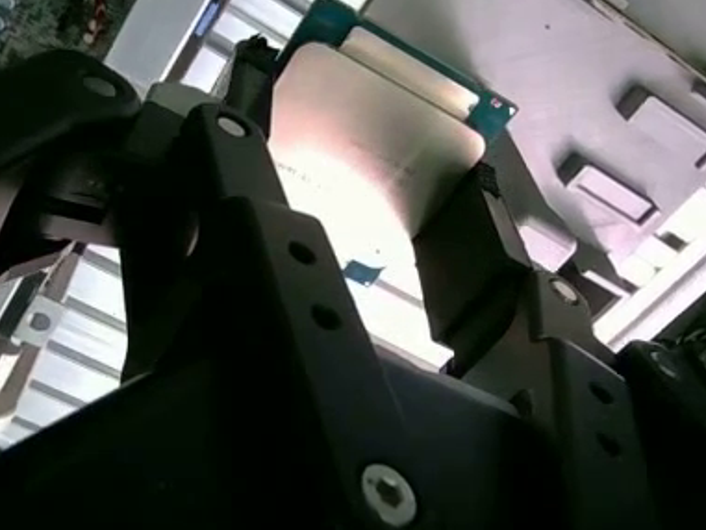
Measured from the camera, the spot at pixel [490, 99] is 0.158 meters away.
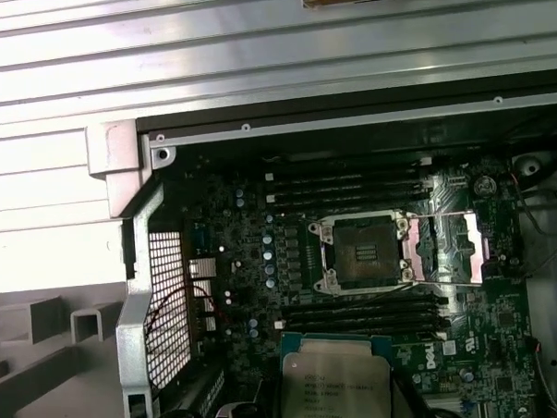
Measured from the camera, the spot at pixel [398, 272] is 0.333 meters away.
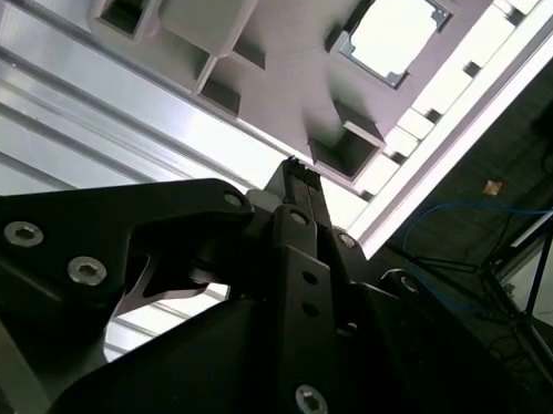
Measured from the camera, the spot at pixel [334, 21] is 0.287 meters away.
